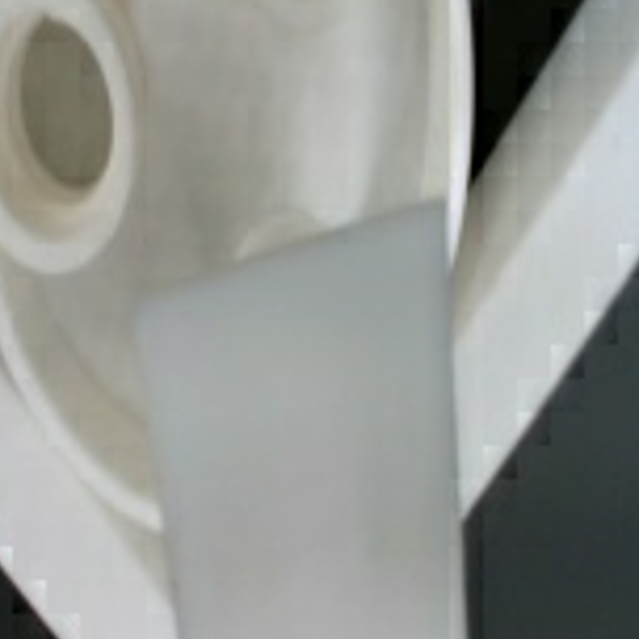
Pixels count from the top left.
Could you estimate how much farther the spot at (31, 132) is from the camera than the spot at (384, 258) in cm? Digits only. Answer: 7.0
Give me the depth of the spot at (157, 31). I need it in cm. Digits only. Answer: 14.5
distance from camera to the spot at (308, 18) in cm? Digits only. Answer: 13.8
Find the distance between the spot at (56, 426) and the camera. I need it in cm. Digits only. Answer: 13.7
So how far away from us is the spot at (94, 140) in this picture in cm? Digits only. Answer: 14.8
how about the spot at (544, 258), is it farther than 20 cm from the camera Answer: No
